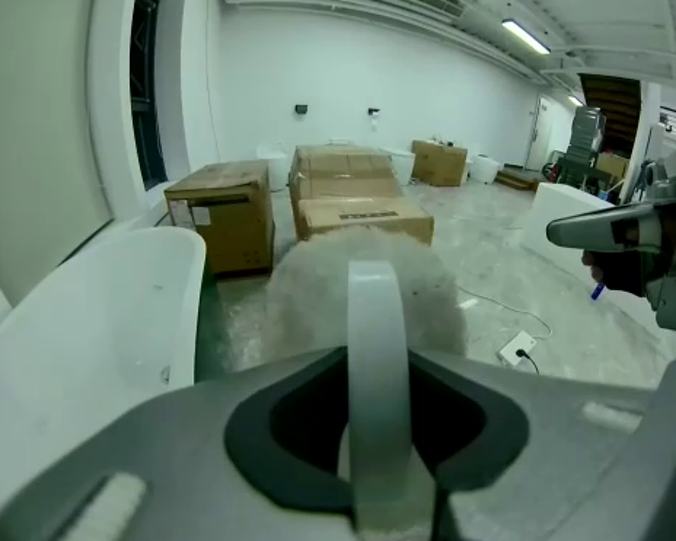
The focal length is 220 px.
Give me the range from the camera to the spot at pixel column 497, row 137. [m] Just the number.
3.24
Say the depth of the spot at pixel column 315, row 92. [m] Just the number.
2.34
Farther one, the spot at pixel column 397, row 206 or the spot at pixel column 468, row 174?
spot at pixel column 468, row 174
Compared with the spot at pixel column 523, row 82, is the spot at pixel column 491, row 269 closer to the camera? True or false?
True.
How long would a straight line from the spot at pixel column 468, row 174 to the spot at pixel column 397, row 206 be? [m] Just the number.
3.74
